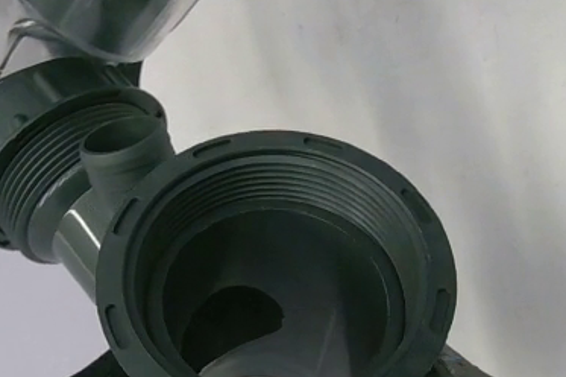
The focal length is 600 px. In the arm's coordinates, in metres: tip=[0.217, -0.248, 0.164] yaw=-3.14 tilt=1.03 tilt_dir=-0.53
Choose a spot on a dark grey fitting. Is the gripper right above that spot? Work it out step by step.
Dark grey fitting: pixel (273, 256)
Going straight down, the gripper lands at: (315, 324)
Error right in the picture ≈ -0.003 m
Error up in the picture ≈ 0.021 m
Picture right, in the arm's axes = (cos(yaw), sin(yaw)) = (cos(-3.14), sin(-3.14)) = (-1.000, -0.002)
Picture up, in the arm's axes = (-sin(yaw), cos(yaw)) = (0.002, -1.000)
Move = error right * picture right + error up * picture up = -0.003 * (-1.000, -0.002) + 0.021 * (0.002, -1.000) = (0.003, -0.021) m
New position = tip + move = (0.217, -0.248) + (0.003, -0.021) = (0.220, -0.269) m
Distance to move = sqrt(0.003^2 + (-0.021)^2) = 0.021 m
Lined up (within 0.02 m)? 0.021 >= 0.02, so no
